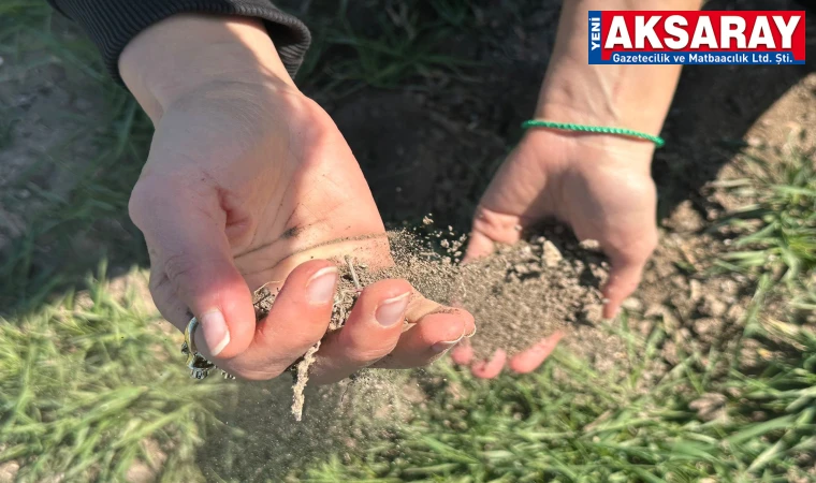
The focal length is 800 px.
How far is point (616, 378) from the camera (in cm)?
34.0
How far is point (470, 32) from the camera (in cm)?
39.1
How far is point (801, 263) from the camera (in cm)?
33.6
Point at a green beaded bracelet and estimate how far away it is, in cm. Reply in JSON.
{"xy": [593, 129], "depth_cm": 32.6}
